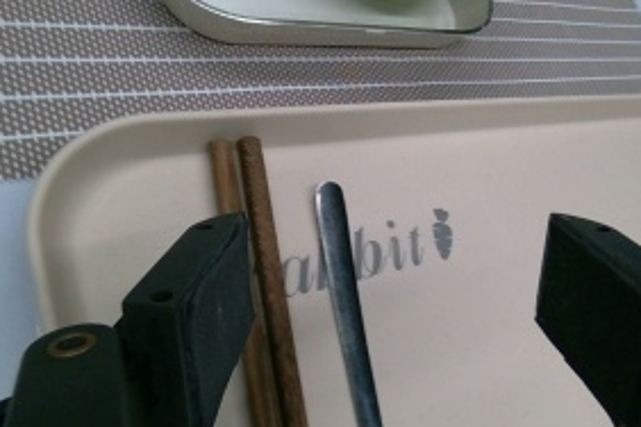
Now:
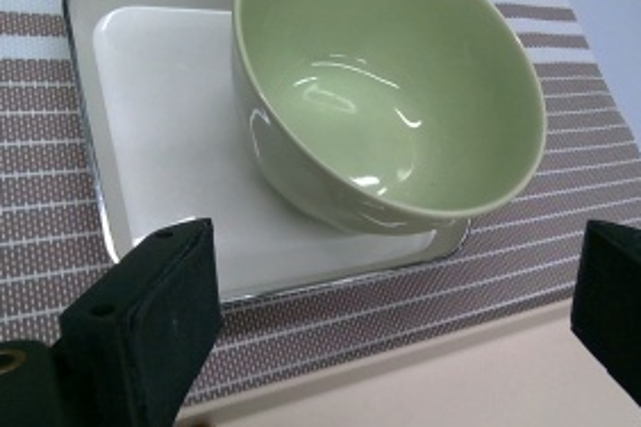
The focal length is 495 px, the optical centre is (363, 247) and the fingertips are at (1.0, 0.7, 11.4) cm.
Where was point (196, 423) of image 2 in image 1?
[242, 134]
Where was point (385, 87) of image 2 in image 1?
out of view
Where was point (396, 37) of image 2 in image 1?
out of view
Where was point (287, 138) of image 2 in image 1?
out of view
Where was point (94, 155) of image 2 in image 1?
out of view
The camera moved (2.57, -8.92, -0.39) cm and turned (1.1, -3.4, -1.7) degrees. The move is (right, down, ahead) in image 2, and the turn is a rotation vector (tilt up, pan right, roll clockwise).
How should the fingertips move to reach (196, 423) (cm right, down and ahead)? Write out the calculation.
Match in image 1: (242, 134)
Lens distortion: small
With the camera's turn undone = (242, 134) rotated by (-1.1, 3.4, 1.7) degrees = (276, 142)
Shift in y = 142 − 423 = -281 px
Pixels from centre = 142 − 247 = -105 px
Depth = (focal length × move down − pixels from centre × move ahead) / shift = (495 × (-8.92) − (-105) × (-0.39)) / (-281) = (-4415.4 − 40.95) / (-281) = -4456.35 / (-281) = 15.9 cm
Right of the camera = (x − centre x) × depth / focal length = (196 − 363) × 15.9 / 495 = -5.4 cm
Down from the camera = (y − centre y) × depth / focal length = (423 − 247) × 15.9 / 495 = 5.7 cm
Offset = (right, down, depth) − fingertips = (-5.4, 5.7, 15.9) − (1.0, 0.7, 11.4) = (-6.4, 5.0, 4.5) cm
Between the fingers? no
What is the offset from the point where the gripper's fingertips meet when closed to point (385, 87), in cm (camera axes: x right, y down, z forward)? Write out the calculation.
Match in image 1: out of view, so can't triangulate
Depth by eye ≈ 23.3 cm
Right of the camera = (x − centre x) × depth / focal length = (385 − 363) × 23.3 / 495 = 1.0 cm
Down from the camera = (y − centre y) × depth / focal length = (87 − 247) × 23.3 / 495 = -7.5 cm
Offset = (right, down, depth) − fingertips = (1.0, -7.5, 23.3) − (1.0, 0.7, 11.4) = (0.0, -8.2, 11.9) cm
Between the fingers? no
